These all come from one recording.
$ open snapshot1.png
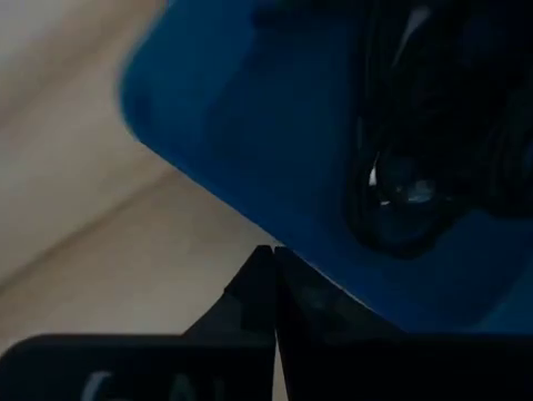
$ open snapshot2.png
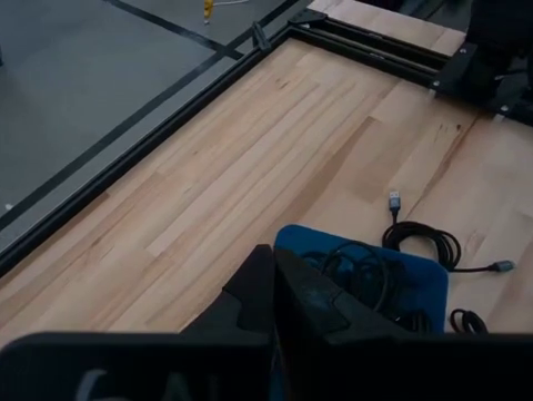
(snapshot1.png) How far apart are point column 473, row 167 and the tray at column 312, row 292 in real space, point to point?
0.123 meters

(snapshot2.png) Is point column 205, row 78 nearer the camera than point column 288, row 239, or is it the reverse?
point column 288, row 239

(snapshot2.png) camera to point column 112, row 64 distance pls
2.126 meters

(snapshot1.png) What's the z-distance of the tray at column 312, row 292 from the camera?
0.075 meters

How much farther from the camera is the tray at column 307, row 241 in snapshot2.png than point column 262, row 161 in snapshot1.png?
0.265 meters

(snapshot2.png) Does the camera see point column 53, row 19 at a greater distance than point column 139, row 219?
yes

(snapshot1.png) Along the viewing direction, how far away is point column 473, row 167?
0.162 meters

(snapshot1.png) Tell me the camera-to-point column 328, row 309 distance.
0.068 meters

